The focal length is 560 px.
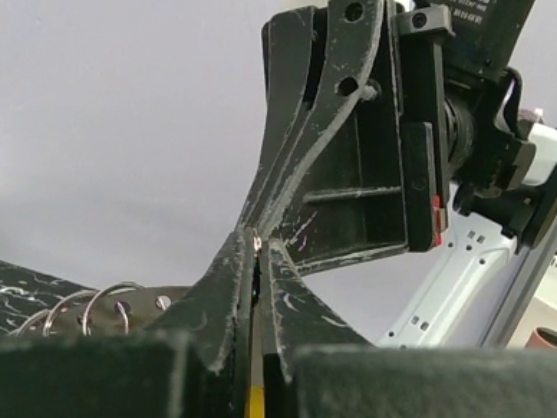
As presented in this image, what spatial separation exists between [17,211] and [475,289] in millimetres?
654

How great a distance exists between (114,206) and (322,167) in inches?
26.85

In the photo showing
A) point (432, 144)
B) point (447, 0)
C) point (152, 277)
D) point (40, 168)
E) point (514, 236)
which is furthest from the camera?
point (152, 277)

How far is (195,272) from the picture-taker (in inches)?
33.88

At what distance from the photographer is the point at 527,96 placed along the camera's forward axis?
75.8 centimetres

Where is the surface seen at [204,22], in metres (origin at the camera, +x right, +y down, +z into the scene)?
(-0.099, -0.249, 0.734)

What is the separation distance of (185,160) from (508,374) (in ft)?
2.57

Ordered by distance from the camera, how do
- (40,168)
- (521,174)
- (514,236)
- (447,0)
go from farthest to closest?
(40,168) > (514,236) > (521,174) > (447,0)

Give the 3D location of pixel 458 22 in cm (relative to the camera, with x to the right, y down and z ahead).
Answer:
(8.9, -9.2, 27.3)

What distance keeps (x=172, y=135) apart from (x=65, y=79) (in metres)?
0.17

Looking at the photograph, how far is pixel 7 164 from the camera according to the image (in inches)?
31.90

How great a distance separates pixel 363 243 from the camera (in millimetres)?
217

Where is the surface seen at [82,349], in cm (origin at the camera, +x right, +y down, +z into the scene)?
(-1.2, 0.9, 3.5)

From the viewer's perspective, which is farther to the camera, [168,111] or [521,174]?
[168,111]

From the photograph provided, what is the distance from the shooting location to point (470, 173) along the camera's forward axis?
33.2 centimetres

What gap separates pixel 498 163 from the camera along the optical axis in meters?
0.33

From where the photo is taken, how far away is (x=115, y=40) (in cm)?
74.6

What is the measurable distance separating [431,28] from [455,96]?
9.9 cm

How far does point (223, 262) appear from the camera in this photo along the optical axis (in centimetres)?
12.0

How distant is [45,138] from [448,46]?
670mm

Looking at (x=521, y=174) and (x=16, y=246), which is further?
(x=16, y=246)

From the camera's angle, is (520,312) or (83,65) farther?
(520,312)

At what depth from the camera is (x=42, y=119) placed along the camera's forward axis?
30.95 inches
